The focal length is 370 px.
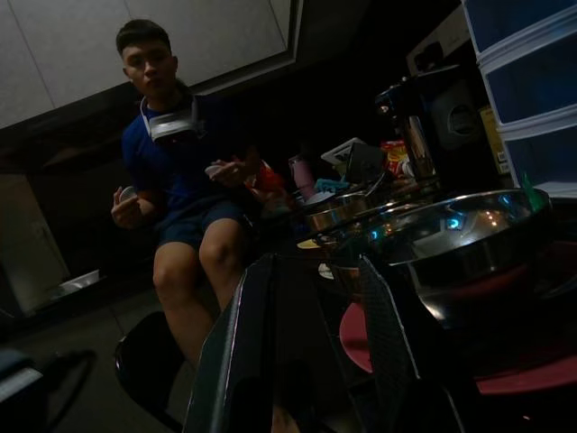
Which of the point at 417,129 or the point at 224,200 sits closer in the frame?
the point at 417,129

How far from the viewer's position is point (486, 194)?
0.311 m

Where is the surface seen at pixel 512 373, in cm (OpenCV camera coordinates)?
(11.3, 8.4, 18.3)

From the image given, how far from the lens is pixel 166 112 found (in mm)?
1254

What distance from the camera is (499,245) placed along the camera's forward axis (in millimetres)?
212

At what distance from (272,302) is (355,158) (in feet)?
3.776

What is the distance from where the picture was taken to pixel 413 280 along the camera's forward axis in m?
0.227

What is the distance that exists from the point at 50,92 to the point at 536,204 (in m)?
1.655

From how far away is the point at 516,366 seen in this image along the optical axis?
0.623ft

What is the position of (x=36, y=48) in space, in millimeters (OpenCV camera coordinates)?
(-969, -614, 1403)

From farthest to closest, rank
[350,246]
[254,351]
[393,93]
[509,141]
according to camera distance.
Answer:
[393,93], [509,141], [350,246], [254,351]

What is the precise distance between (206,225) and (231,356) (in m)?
1.124

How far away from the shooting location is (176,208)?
129.5cm

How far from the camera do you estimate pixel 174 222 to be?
1269 millimetres

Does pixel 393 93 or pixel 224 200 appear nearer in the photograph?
pixel 393 93

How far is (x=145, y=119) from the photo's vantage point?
49.73 inches

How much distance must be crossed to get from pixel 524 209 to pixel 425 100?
1.789ft

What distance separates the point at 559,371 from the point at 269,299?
170 millimetres

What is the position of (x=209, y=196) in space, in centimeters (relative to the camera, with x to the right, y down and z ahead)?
(-27.9, -4.4, 128.4)

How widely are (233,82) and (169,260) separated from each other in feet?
2.543

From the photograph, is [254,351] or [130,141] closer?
[254,351]

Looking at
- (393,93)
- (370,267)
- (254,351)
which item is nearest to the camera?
(254,351)

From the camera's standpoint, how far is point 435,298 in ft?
0.747
